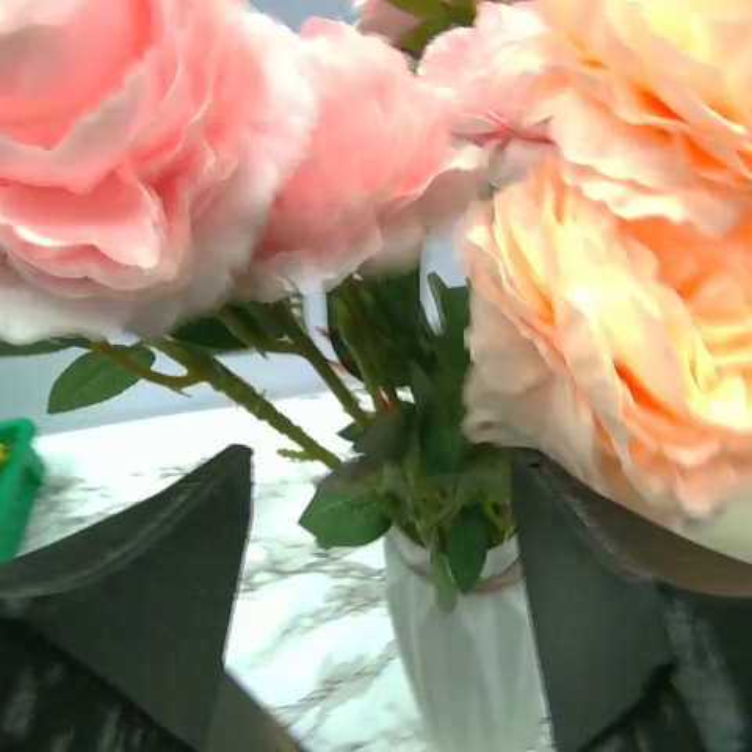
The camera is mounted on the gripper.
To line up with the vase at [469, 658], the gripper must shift right.
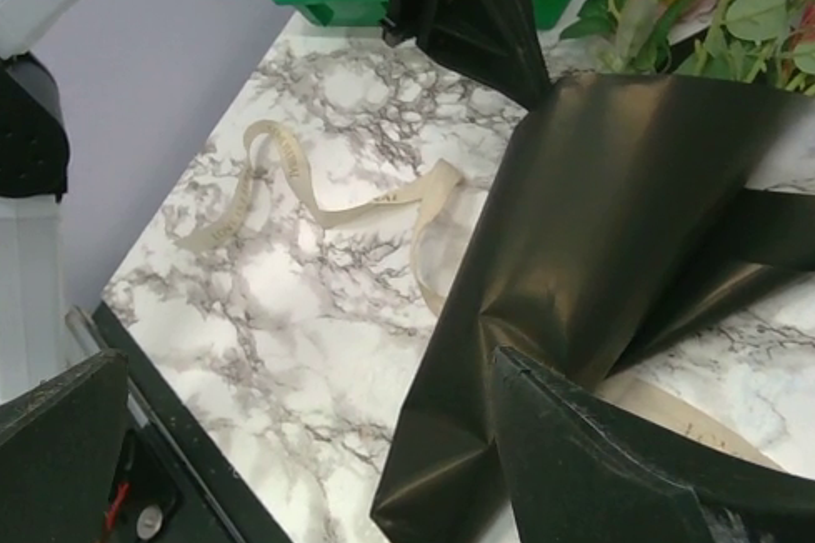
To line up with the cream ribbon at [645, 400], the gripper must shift right.
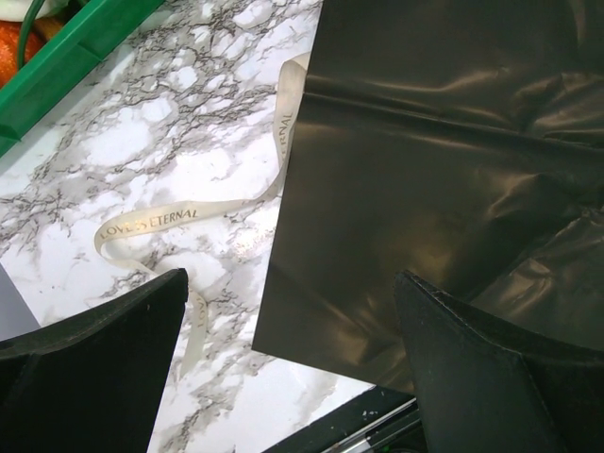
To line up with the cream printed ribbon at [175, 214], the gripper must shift left.
